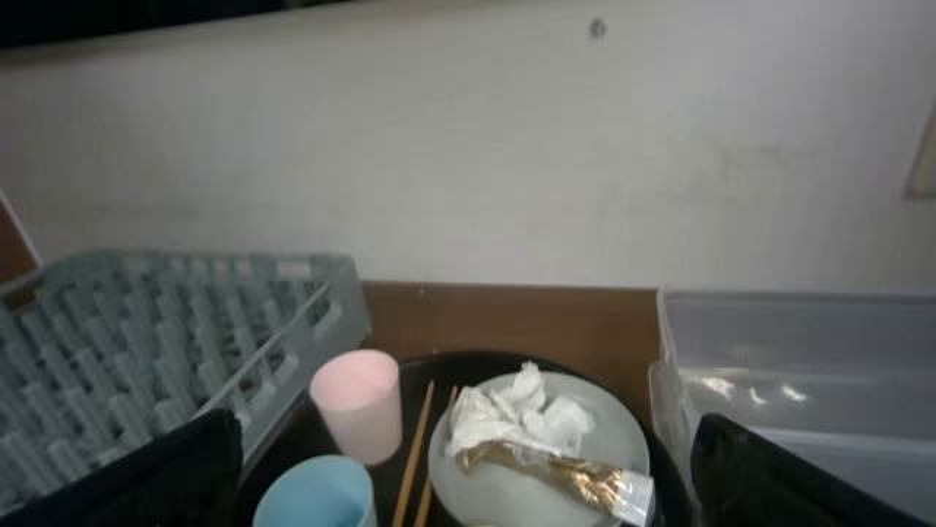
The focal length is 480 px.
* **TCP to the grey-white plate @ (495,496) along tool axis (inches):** 8
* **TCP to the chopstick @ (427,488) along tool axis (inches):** 8
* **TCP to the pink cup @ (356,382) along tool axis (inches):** 11
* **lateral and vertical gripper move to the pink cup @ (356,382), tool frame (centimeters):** 10 to the left / 20 down
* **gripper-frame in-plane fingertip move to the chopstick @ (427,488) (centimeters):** 3 to the left / 27 down
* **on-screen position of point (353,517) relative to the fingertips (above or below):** below
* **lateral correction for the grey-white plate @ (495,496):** right
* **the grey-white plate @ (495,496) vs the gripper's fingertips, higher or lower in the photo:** lower
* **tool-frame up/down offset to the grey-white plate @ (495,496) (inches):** 11 down
